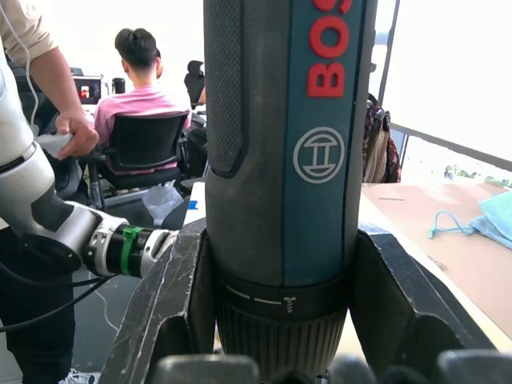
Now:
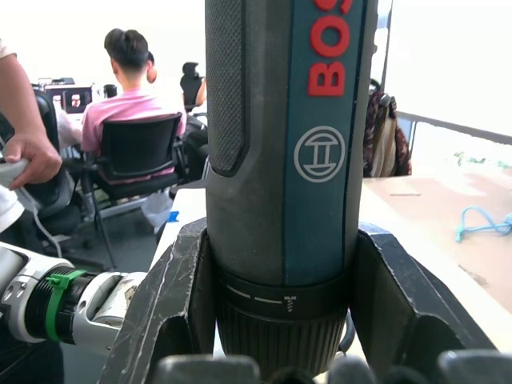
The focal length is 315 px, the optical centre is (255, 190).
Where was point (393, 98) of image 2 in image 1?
[387, 112]
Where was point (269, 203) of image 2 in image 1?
moved
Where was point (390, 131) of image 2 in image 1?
[382, 142]
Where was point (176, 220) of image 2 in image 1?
[195, 208]
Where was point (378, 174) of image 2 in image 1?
[369, 180]
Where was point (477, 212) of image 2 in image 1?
[447, 215]
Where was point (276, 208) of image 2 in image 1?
moved
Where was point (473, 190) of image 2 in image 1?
[449, 199]
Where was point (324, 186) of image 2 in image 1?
on the gripper
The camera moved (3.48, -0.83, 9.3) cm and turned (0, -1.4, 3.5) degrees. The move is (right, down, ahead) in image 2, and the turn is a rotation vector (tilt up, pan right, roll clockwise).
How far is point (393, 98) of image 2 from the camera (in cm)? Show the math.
In image 1: (387, 112)
Lens distortion: small
Without the rotation = (387, 112) rotated by (0, 1.4, -3.5) degrees = (391, 103)
Disparity in y = 103 - 98 = 5 px, too small to triangulate
Estimated depth ~ 96.6 cm
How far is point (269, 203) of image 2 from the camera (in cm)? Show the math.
In image 1: it moved, so can't triangulate
Estimated depth ~ 6.4 cm
